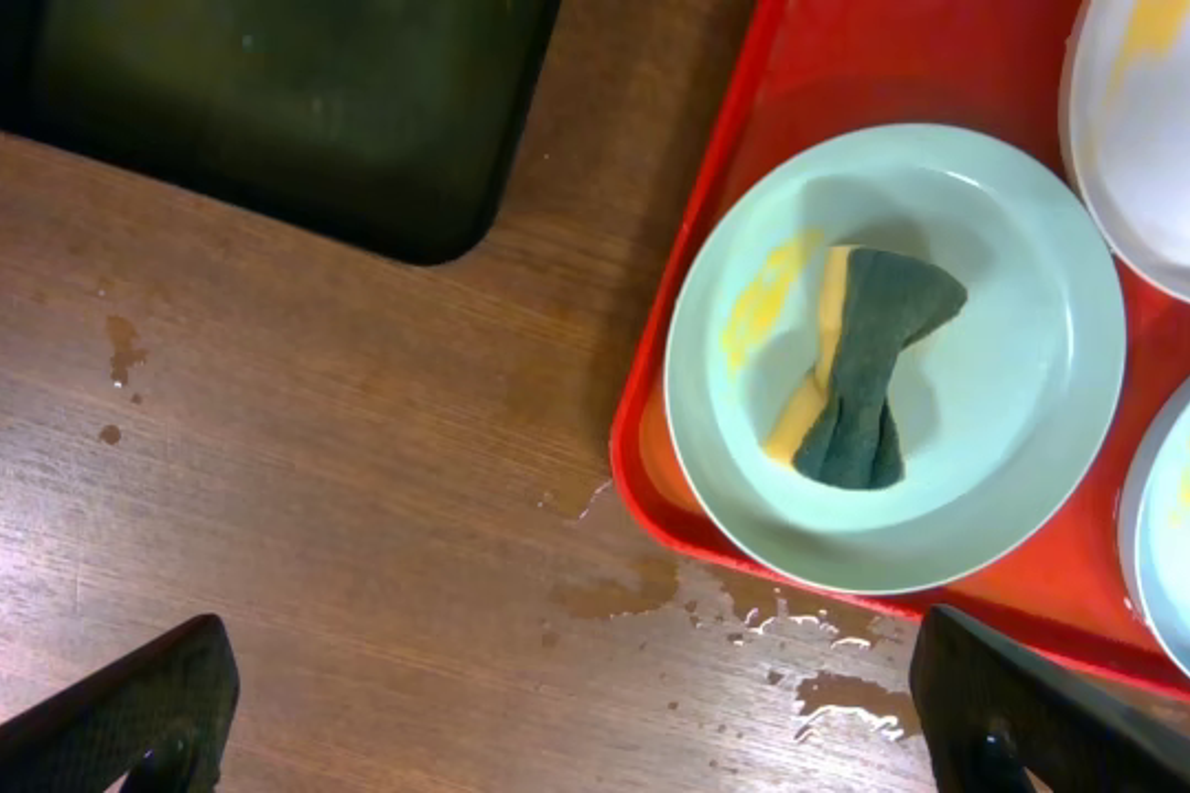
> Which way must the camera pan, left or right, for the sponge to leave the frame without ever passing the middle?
left
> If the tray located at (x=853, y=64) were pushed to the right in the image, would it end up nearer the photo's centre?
no
